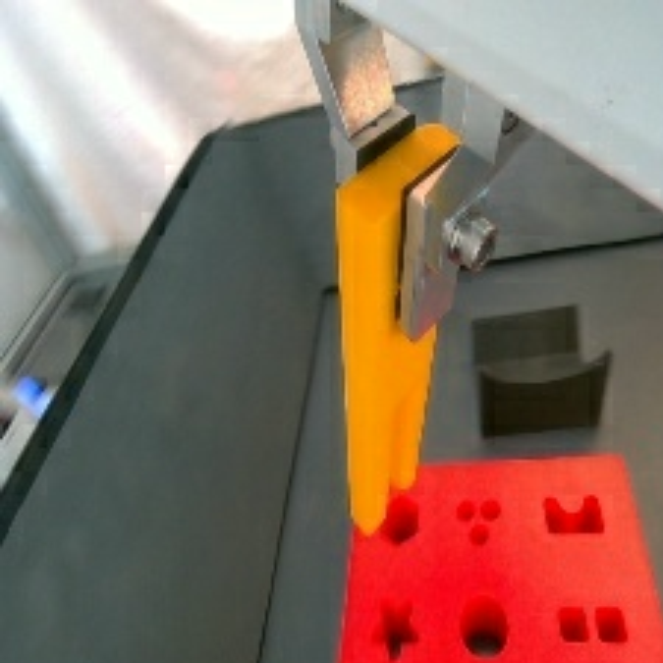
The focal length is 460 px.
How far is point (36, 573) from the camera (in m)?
0.326
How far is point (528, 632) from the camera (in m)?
0.329
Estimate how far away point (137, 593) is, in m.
0.362
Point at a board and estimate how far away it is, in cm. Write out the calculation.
Pixel: (517, 623)
Opposite edges: (346, 604), (658, 604)
Span in pixels = 658 - 346 = 312 px
Actual span ≈ 22.8 cm
Depth = focal length * actual span / span in pixels = 460 * 22.8 / 312 = 33.6 cm
